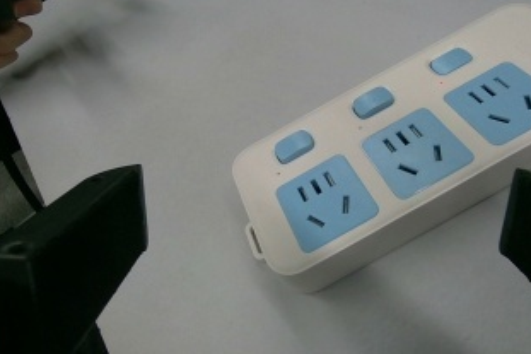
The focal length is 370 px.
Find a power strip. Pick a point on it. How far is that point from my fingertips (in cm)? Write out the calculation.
Where the fingertips would meet: at (313, 170), depth: about 11.2 cm
Power strip: at (485, 106), depth: about 15.2 cm
Ahead = object depth - fingertip depth = 15.2 - 11.2 = 4.0 cm
Right of the fingertips: about 7.4 cm
Down from the fingertips: about -2.4 cm
Distance = sqrt(ahead^2 + right^2 + down^2) = sqrt(4.0^2 + 7.4^2 + (-2.4)^2) = 8.7 cm
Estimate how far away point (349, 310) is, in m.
0.15
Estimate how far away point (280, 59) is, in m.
0.26
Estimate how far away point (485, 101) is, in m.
0.15
